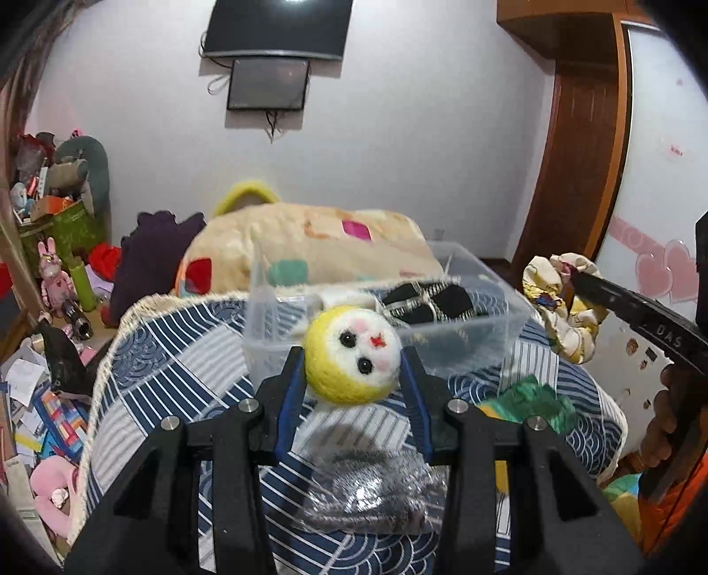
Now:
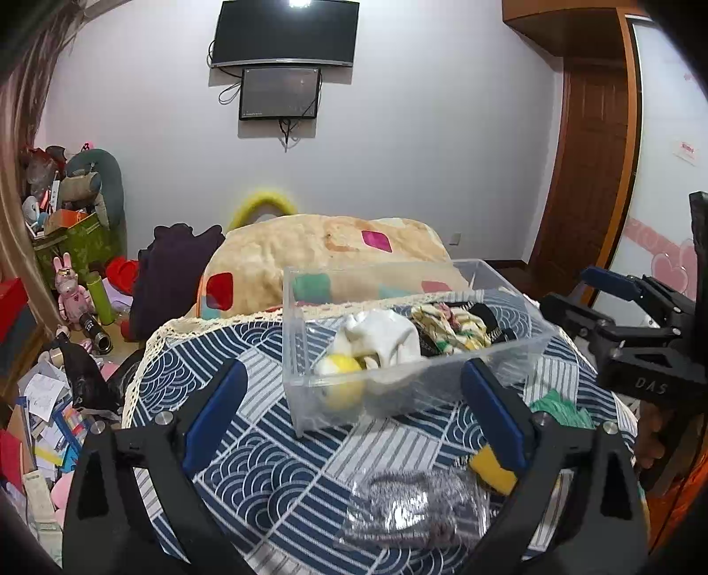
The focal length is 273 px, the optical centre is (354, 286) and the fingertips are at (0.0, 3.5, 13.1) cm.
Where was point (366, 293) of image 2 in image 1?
[342, 277]
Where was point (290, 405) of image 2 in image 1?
[251, 376]
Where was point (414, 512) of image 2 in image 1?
[378, 493]
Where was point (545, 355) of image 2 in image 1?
[522, 340]
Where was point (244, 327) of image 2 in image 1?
[216, 305]
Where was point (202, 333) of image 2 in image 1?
[175, 310]
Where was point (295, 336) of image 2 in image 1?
[265, 313]
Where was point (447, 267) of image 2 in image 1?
[426, 256]
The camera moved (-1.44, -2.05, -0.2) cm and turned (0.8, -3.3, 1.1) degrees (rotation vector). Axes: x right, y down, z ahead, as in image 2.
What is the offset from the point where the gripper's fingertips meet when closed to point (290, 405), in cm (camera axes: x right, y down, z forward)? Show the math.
In image 1: (251, 376)
Lens distortion: too large to triangulate
Depth by eye ≈ 16.9 cm
Right of the camera ≈ -4.4 cm
Down from the camera ≈ 8.1 cm
Offset = (right, down, depth) - fingertips = (-4.4, 8.1, 16.9) - (0.0, 3.5, 13.1) = (-4.4, 4.6, 3.8) cm
Between the fingers? no
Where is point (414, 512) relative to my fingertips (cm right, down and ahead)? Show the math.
In image 1: (378, 493)
Lens distortion: too large to triangulate
Depth by eye ≈ 12.3 cm
Right of the camera ≈ 3.7 cm
Down from the camera ≈ 14.1 cm
Offset = (right, down, depth) - fingertips = (3.7, 14.1, 12.3) - (0.0, 3.5, 13.1) = (3.7, 10.6, -0.8) cm
Between the fingers? no
